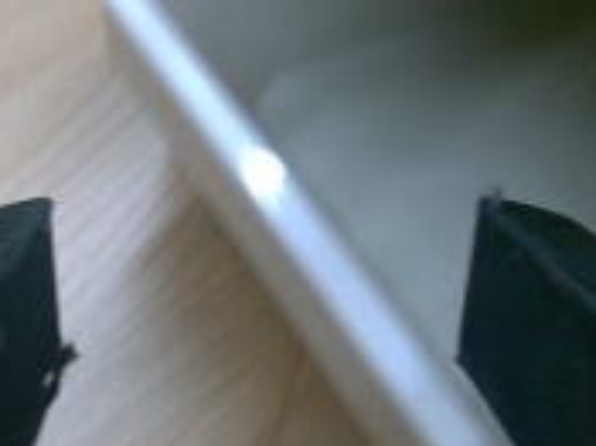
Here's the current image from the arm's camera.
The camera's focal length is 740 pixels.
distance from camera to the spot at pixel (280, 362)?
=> 6 in
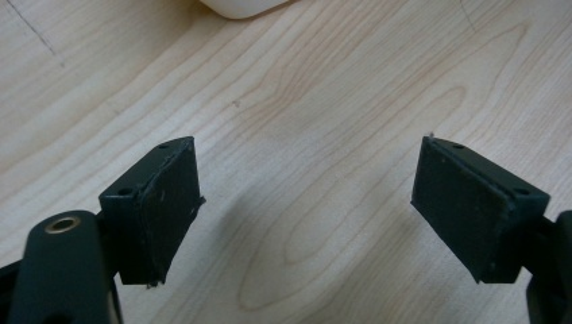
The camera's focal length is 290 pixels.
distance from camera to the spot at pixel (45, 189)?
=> 5 in
